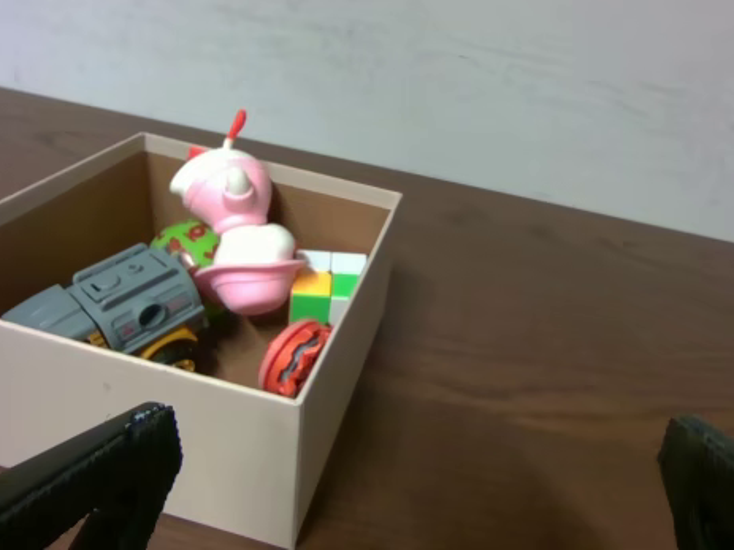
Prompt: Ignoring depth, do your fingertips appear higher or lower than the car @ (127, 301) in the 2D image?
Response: Lower

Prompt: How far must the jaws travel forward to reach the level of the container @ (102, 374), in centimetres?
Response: 8.1 cm

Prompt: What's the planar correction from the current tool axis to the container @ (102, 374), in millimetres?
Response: Left by 116 mm, then down by 45 mm

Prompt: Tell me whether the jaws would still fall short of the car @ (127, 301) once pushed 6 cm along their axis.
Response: Yes

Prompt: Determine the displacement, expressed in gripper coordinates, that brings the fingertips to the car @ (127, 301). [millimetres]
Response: Left by 139 mm, then down by 48 mm, then forward by 143 mm

